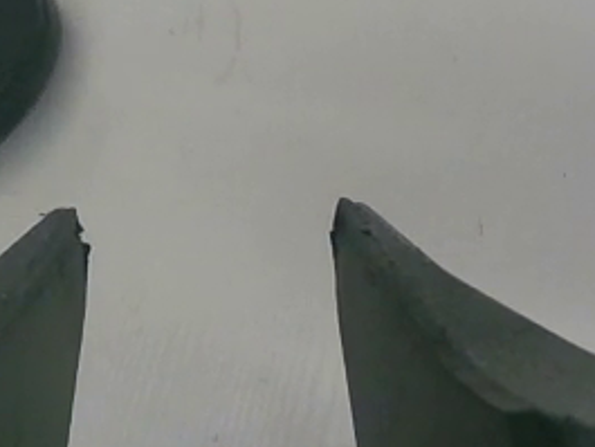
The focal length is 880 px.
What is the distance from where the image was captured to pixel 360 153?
34.0 centimetres

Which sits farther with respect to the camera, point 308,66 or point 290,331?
point 308,66

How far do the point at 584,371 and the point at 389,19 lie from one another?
0.288 meters

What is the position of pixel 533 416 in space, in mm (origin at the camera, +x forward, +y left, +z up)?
(67, -17, -14)

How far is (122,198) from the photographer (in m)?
0.344

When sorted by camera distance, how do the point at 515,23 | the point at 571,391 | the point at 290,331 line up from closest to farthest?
the point at 571,391 → the point at 290,331 → the point at 515,23

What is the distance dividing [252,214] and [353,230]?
8.03 inches

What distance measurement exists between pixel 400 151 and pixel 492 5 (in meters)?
0.073

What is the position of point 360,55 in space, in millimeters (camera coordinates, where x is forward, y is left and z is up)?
(351, -25, 68)

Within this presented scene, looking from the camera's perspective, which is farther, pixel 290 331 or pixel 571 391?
pixel 290 331

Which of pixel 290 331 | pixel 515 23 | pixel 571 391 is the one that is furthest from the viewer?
pixel 515 23

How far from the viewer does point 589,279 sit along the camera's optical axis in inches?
12.63

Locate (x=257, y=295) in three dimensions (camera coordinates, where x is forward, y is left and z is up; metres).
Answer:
(0.329, 0.015, -0.026)

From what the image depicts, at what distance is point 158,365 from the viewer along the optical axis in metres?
0.325

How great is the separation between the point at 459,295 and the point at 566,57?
263 mm

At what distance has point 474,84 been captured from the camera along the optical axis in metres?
0.344

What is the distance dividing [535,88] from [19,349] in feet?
0.916

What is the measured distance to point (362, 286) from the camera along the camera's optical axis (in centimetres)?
12.2

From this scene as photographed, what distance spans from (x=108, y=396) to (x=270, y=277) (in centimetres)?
7.3

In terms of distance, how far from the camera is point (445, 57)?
1.143 feet

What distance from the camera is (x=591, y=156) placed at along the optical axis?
0.333 metres

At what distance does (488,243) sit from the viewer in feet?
1.073

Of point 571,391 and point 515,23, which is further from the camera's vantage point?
point 515,23
